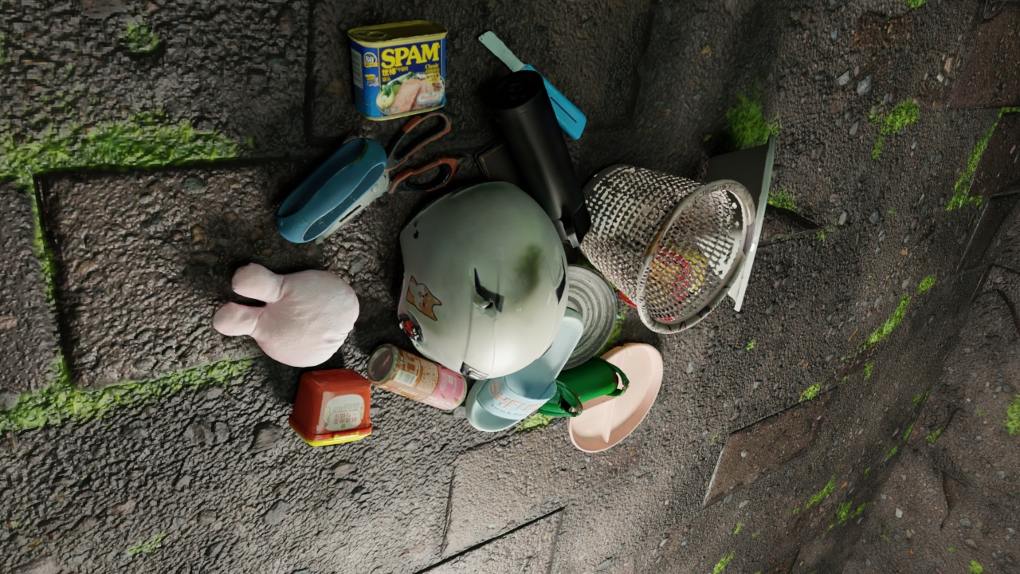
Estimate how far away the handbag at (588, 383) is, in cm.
117.2
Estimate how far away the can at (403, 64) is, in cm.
77.4
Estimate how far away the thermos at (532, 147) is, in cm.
91.5
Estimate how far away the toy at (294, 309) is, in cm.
83.0
